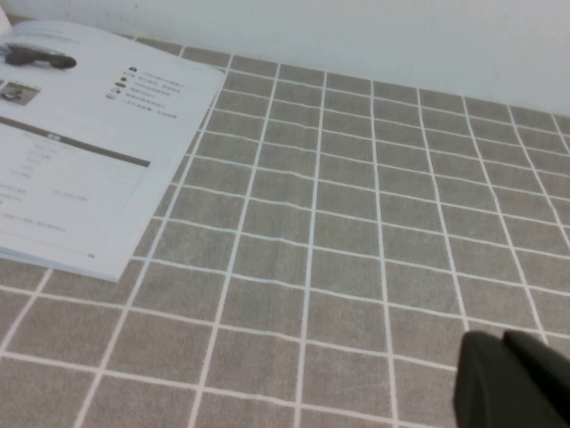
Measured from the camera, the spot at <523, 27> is 53.0 centimeters away.
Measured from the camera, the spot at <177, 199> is 37.1 centimeters away.
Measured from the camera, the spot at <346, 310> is 32.1 centimeters away.
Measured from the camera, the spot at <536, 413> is 8.4 centimeters away.
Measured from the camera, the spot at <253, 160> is 42.5 centimeters away.
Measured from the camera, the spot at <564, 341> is 33.7 centimeters away.
